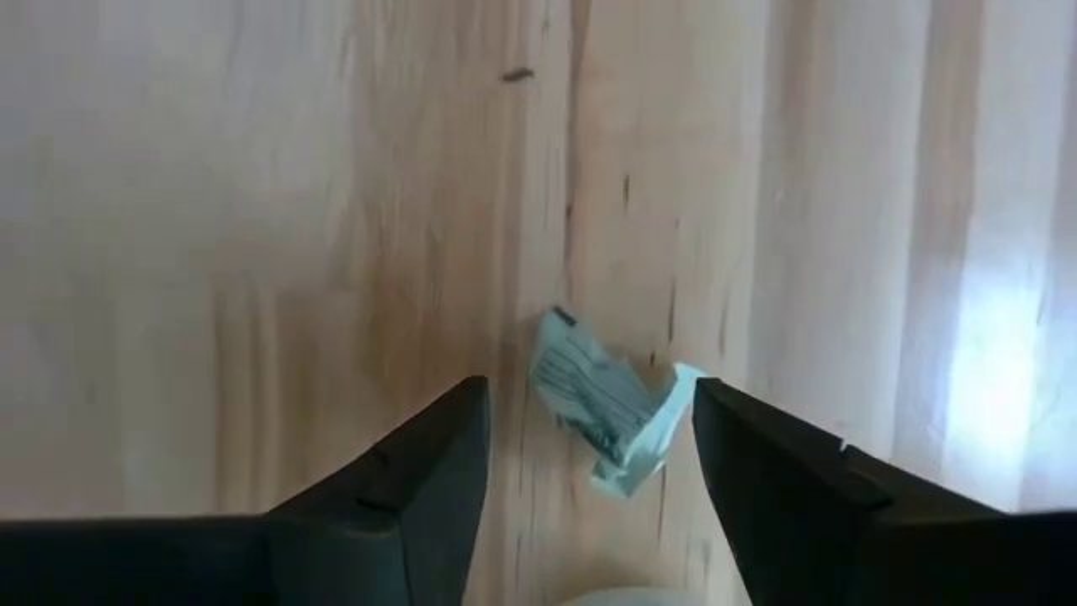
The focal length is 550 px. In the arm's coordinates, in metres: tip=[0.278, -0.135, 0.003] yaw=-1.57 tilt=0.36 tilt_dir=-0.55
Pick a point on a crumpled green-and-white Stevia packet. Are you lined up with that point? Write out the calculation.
Crumpled green-and-white Stevia packet: pixel (610, 409)
Spot straight below the gripper: (588, 388)
Offset right in the image ≈ 0.005 m
Offset up in the image ≈ -0.004 m
Image right, in the arm's axes = (cos(yaw), sin(yaw)) = (cos(-1.57), sin(-1.57)) = (0.001, -1.000)
Image up, in the arm's axes = (-sin(yaw), cos(yaw)) = (1.000, 0.001)
Move = offset right × image right + offset up × image up = 0.005 × (0.001, -1.000) + (-0.004) × (1.000, 0.001) = (-0.004, -0.005) m
Goal = tip + move = (0.278, -0.135) + (-0.004, -0.005) = (0.274, -0.140) m
Distance to move = √((-0.004)² + (-0.005)²) = 0.006 m
Lined up (within 0.02 m)? 0.006 < 0.02, so yes
